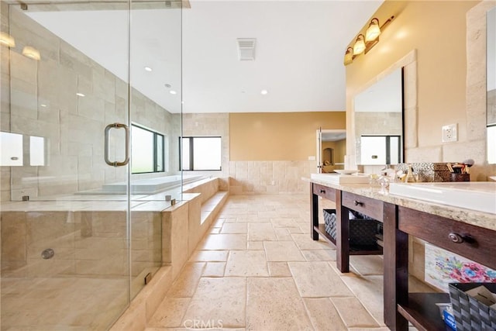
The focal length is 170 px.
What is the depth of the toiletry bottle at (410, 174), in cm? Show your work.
Opposite edges: (409, 164), (410, 182)
Real size ~ 12.3 cm
Size in the image = sqrt((410 - 409)**2 + (182 - 164)**2) = 18 px
Depth = focal length * real size / size in the image = 170 * 12.3 / 18 = 116.2 cm
